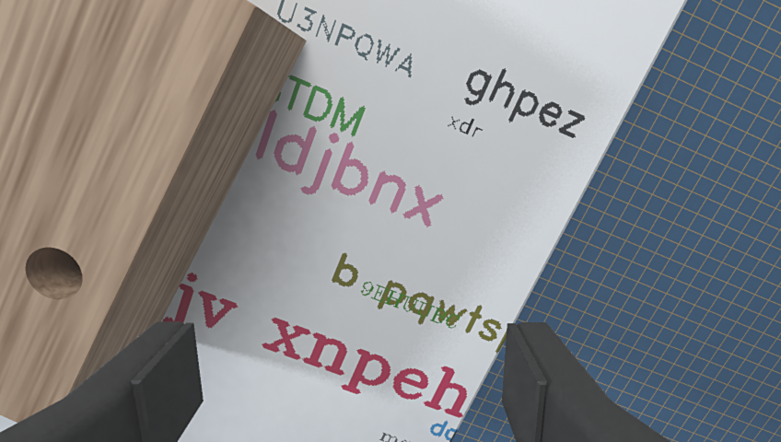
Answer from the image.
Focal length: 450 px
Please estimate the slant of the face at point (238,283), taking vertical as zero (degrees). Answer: 90 deg
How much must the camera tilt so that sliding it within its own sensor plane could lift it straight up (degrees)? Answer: 75 deg
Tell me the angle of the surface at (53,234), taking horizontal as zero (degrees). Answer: 0 deg
